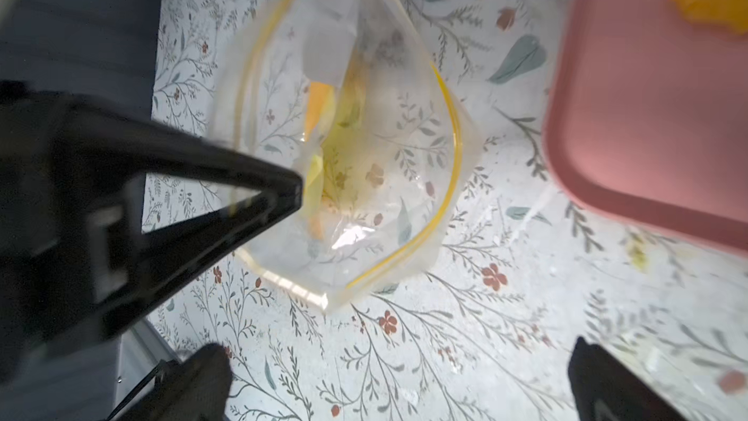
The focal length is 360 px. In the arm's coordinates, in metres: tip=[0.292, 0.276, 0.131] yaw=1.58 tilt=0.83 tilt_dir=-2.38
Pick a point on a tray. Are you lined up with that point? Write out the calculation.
Tray: pixel (705, 135)
Going straight down, the gripper lands at: (538, 287)
Gap right in the picture: about 0.072 m
Gap up in the picture: about 0.067 m
Picture right, in the arm's axes = (cos(yaw), sin(yaw)) = (cos(1.58), sin(1.58)) = (-0.009, 1.000)
Picture up, in the arm's axes = (-sin(yaw), cos(yaw)) = (-1.000, -0.009)
Move = gap right * picture right + gap up * picture up = 0.072 * (-0.009, 1.000) + 0.067 * (-1.000, -0.009) = (-0.068, 0.071) m
New position = tip + move = (0.292, 0.276) + (-0.068, 0.071) = (0.224, 0.347) m
Length of the move = sqrt((-0.068)^2 + 0.071^2) = 0.098 m
Lined up (within 0.02 m)? 0.098 >= 0.02, so no
